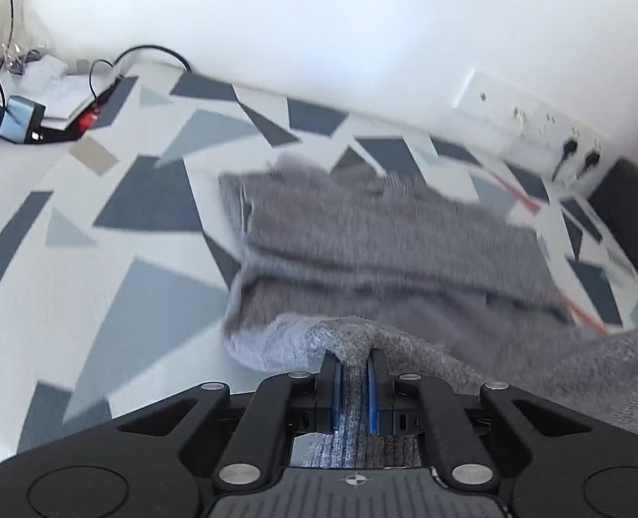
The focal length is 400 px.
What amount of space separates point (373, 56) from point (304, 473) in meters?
0.635

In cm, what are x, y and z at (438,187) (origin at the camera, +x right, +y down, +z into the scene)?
(17.0, -10.3, 55.5)

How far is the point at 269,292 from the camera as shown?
315 mm

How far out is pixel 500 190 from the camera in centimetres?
61.7

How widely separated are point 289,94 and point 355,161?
7.53 inches

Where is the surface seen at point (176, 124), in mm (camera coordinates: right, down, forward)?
(-184, -172, 475)

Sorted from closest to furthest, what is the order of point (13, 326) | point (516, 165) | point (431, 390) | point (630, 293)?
point (431, 390) → point (13, 326) → point (630, 293) → point (516, 165)

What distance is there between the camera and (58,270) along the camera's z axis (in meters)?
0.273

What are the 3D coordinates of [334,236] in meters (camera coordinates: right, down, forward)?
(0.014, -0.021, 0.369)

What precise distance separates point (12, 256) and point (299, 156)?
349mm

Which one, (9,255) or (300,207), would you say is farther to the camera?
(300,207)

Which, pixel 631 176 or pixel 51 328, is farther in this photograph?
pixel 631 176

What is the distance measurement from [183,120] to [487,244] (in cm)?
41.0

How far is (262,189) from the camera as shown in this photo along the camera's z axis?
38.8cm

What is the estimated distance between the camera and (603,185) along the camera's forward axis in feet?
2.373

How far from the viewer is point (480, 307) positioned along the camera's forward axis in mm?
363

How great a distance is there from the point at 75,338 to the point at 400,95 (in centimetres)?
59.2

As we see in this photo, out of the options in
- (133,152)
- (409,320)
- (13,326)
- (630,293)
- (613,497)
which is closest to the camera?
(613,497)

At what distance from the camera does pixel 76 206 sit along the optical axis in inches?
12.92

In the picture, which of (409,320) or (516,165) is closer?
(409,320)

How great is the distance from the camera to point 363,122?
626 millimetres

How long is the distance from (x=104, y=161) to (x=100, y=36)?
0.288 m

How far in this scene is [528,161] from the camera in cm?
72.5
